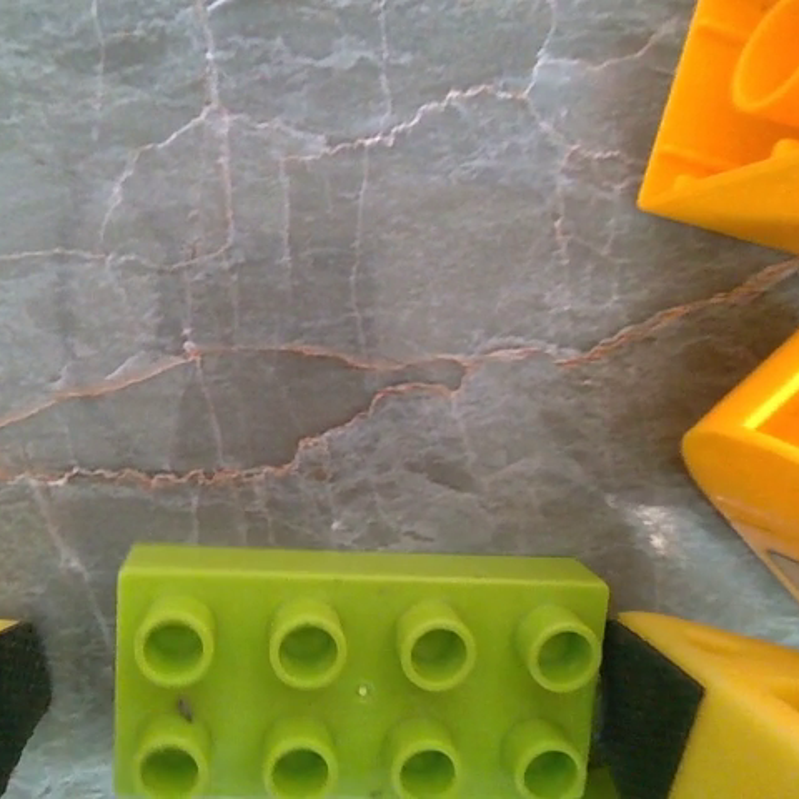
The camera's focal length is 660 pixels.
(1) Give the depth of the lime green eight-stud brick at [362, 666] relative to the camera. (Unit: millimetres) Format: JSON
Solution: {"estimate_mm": 84}
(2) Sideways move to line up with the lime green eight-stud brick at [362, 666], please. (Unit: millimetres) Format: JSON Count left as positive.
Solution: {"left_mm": -6}
